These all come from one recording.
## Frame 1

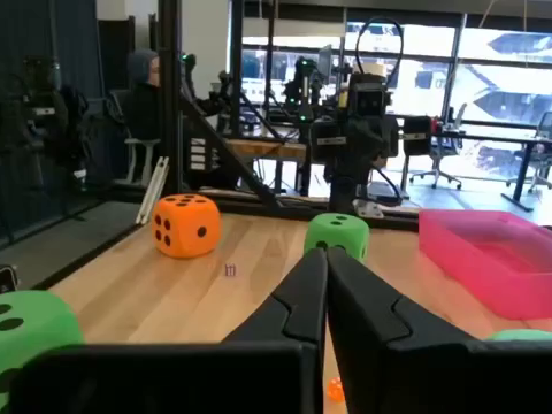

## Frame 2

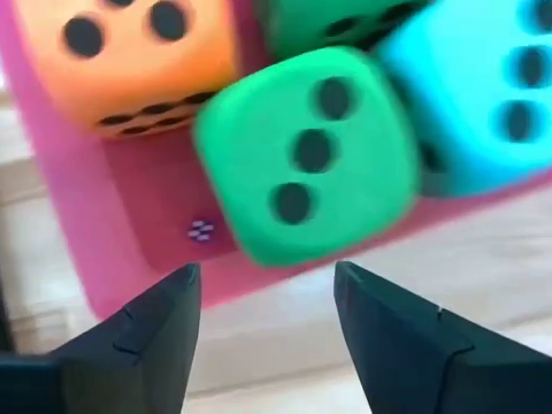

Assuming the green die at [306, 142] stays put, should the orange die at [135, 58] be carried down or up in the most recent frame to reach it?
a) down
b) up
a)
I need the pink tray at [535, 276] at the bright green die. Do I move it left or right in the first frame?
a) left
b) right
a)
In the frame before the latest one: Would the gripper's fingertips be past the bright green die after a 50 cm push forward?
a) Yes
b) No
a)
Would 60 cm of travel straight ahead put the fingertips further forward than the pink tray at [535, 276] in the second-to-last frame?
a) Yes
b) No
a)
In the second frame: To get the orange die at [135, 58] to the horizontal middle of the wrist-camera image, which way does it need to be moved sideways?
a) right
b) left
a)
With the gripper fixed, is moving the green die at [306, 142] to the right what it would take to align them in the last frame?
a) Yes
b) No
b)
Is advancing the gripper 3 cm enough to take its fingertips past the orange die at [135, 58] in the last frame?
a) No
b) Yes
a)
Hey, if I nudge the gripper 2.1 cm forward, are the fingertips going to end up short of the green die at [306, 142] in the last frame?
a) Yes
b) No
a)
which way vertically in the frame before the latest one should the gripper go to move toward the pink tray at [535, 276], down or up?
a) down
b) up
a)
